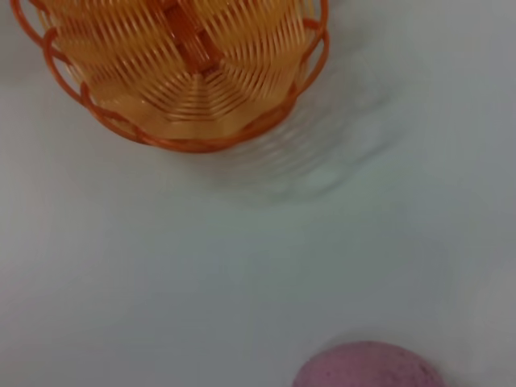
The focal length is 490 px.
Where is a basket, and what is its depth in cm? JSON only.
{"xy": [181, 76], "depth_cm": 23.8}
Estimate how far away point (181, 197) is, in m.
0.230
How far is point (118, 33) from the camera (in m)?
0.240
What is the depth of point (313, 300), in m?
0.215
